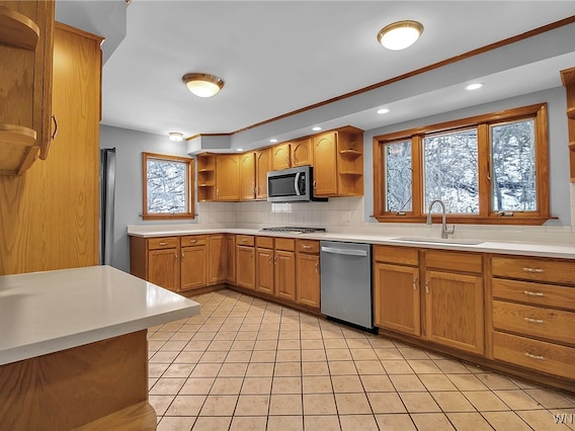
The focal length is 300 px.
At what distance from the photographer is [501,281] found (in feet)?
6.93

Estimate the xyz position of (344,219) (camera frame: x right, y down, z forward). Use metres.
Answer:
(0.72, 0.04, 3.82)

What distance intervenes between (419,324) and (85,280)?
2.40 metres

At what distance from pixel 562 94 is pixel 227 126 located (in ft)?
11.6

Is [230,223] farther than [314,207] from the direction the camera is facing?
Yes

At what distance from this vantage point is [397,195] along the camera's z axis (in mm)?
3441

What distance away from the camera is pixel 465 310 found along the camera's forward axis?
2.29 meters

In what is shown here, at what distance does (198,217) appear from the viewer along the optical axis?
501cm

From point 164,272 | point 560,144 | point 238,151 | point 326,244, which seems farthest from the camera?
point 238,151

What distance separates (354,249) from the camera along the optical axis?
9.72 ft

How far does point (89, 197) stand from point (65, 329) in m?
1.11

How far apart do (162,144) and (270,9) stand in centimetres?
339

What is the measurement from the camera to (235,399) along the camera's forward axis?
190 centimetres

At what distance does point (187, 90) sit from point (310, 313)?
2.69 metres

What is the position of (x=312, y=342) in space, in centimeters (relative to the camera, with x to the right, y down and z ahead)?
(22, 114, 273)

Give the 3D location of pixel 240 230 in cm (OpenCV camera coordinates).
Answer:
(-71, 22, 463)

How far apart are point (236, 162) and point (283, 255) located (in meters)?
1.94

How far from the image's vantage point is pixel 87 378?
895 millimetres

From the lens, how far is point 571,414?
172cm

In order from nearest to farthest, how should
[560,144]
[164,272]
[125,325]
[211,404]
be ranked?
[125,325] < [211,404] < [560,144] < [164,272]

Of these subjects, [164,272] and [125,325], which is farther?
[164,272]

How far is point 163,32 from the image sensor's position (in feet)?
6.62

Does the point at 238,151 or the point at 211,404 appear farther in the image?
the point at 238,151
